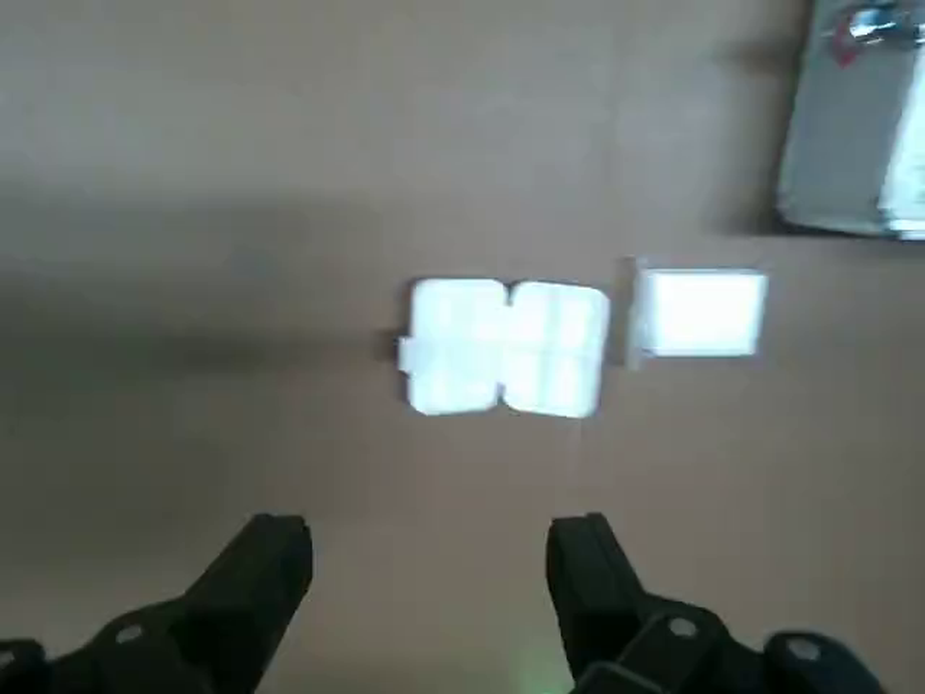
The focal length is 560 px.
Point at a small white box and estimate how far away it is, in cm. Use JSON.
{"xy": [704, 313], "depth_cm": 45.2}
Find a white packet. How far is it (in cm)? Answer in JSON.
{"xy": [506, 349], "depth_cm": 45.9}
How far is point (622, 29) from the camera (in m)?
0.402
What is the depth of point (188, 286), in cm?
43.2
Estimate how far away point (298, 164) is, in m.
0.411
